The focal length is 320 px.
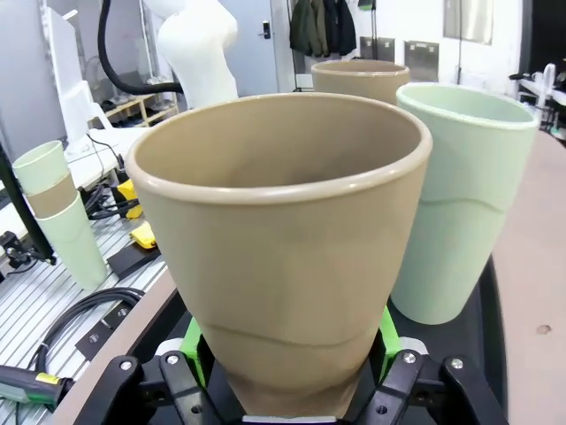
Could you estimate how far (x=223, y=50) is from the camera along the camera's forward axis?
0.542m

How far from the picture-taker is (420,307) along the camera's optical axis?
21.5cm

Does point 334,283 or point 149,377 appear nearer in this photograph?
point 334,283

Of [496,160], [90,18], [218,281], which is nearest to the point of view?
[218,281]

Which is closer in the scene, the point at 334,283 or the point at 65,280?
the point at 334,283

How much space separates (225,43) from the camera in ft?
1.838

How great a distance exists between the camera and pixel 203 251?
63 mm

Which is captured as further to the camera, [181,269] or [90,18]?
[90,18]

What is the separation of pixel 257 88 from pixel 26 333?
382.7cm

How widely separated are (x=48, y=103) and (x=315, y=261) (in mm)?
3492

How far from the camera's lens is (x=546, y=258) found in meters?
0.256

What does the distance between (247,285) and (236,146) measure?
6.7 cm

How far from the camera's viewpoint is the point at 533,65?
2.718m

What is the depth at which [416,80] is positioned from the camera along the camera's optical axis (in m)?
3.411

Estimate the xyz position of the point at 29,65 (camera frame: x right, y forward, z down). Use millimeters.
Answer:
(-2371, 2021, -1465)

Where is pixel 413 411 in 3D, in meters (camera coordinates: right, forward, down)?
(0.082, 0.167, 0.120)

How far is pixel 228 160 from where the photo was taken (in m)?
0.119

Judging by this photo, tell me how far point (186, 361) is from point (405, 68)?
272mm

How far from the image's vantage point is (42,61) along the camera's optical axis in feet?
7.050

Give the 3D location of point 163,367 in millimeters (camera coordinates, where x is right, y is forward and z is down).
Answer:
(-40, 93, 48)

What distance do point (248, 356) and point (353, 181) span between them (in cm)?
6.4

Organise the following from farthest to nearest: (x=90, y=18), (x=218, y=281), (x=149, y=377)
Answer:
(x=90, y=18) > (x=149, y=377) > (x=218, y=281)

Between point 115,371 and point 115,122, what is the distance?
3.113 meters
